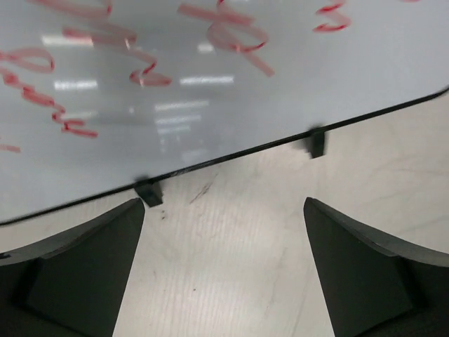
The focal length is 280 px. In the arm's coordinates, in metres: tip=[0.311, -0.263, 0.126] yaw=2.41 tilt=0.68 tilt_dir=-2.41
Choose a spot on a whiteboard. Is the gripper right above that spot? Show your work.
Whiteboard: pixel (122, 90)
Spot straight below the gripper: (213, 165)
Error right in the picture ≈ -0.059 m
Error up in the picture ≈ 0.063 m
Picture right, in the arm's axes = (cos(yaw), sin(yaw)) = (cos(2.41), sin(2.41)) = (-0.744, 0.668)
Picture up, in the arm's axes = (-sin(yaw), cos(yaw)) = (-0.668, -0.744)
Move = error right · picture right + error up · picture up = -0.059 · (-0.744, 0.668) + 0.063 · (-0.668, -0.744) = (0.002, -0.086) m
Target = tip + move = (0.311, -0.263) + (0.002, -0.086) = (0.313, -0.349) m
Length of the move = √(0.002² + (-0.086)²) = 0.086 m
Lined up (within 0.02 m)? 0.086 ≥ 0.02, so no
